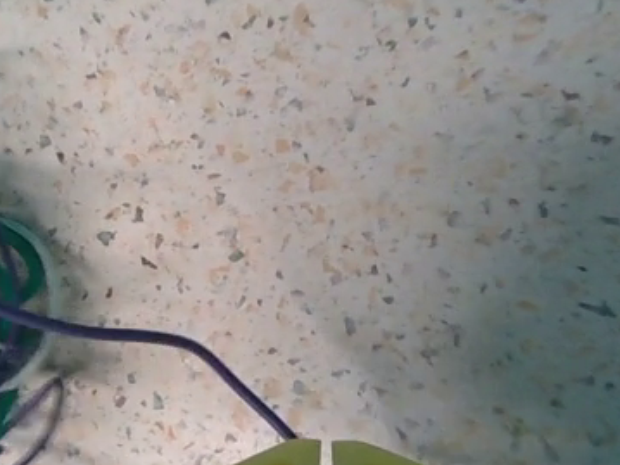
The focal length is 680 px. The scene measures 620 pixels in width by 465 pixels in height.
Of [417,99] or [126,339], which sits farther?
[126,339]

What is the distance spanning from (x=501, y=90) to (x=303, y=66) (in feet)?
0.119

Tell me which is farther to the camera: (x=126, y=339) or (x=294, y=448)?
(x=126, y=339)

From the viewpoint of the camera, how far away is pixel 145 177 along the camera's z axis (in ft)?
0.455

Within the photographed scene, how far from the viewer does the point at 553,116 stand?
0.350 feet

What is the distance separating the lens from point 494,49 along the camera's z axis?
110 millimetres

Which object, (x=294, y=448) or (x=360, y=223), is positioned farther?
(x=360, y=223)

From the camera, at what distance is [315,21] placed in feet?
0.401

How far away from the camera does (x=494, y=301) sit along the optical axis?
0.367 feet

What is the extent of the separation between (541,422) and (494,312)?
19 mm

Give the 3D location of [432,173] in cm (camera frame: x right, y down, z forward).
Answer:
(2.1, -1.0, 11.5)

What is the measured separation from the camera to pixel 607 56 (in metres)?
0.103

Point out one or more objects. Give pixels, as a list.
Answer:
- purple-black strand [159, 337]

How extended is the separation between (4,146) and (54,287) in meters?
0.035

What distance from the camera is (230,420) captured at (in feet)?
0.436

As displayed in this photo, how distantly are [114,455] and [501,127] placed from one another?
4.09 inches

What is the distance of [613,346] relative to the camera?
105 mm

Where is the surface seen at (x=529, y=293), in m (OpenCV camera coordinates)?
(0.036, 0.010, 0.109)
